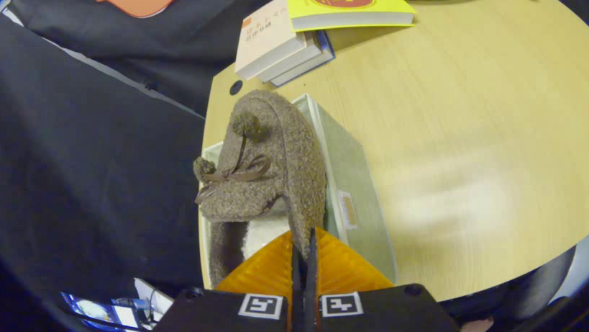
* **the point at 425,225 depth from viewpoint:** 29.6 centimeters
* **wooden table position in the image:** 481,126
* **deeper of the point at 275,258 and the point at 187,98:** the point at 187,98
